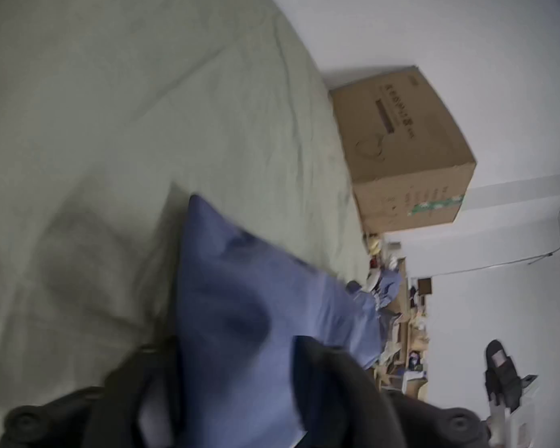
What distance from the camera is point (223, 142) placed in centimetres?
16.5

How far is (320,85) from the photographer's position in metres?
0.78

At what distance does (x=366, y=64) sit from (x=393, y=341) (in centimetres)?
141.4

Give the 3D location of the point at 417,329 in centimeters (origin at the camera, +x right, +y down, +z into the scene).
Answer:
(157.4, 112.3, 210.4)

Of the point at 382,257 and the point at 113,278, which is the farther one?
the point at 382,257

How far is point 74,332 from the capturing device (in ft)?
0.19

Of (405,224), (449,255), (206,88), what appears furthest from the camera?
(449,255)

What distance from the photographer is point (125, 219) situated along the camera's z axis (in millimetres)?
89

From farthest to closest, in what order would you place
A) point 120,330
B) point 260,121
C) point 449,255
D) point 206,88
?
point 449,255
point 260,121
point 206,88
point 120,330

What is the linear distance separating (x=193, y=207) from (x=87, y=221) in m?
0.06

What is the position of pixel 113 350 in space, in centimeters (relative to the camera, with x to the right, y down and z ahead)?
(-7.1, 5.5, 7.0)

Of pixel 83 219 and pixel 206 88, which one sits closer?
pixel 83 219

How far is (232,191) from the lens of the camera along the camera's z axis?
0.542 feet

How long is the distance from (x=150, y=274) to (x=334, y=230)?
373mm

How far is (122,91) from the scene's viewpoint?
0.297ft

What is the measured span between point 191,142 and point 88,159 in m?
0.07

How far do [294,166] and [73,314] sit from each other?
27.6 cm

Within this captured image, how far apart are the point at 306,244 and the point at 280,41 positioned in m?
0.47

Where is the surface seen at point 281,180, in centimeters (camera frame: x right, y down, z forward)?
(0.2, -4.7, 24.6)

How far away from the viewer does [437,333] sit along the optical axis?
7.243ft

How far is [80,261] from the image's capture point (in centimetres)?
6.7

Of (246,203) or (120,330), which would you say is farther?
(246,203)

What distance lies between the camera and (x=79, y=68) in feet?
0.22
